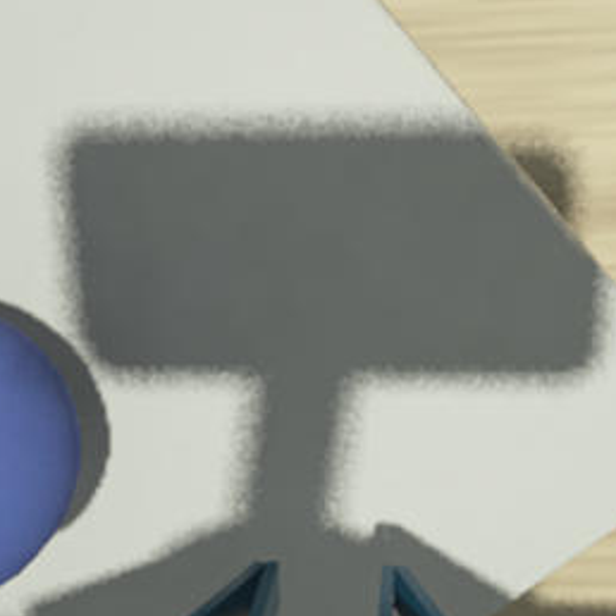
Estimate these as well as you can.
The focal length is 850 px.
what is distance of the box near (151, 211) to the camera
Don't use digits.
thirteen centimetres
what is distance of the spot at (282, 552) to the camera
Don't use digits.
fourteen centimetres
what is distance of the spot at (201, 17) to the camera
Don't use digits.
twelve centimetres
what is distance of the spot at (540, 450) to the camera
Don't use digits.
thirteen centimetres
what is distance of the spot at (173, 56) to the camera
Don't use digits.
twelve centimetres
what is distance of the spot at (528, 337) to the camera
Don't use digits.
twelve centimetres
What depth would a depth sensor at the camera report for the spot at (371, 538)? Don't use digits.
fourteen centimetres
